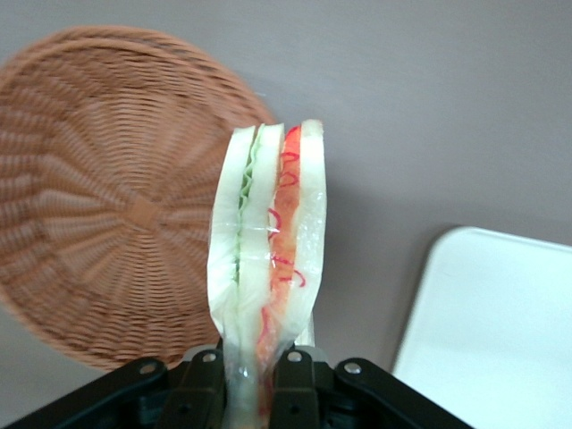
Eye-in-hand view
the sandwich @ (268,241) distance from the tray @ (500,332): 31.4 cm.
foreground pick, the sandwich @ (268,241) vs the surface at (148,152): The sandwich @ (268,241).
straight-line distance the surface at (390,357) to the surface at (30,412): 41.3 cm.
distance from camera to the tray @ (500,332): 34.1 cm.
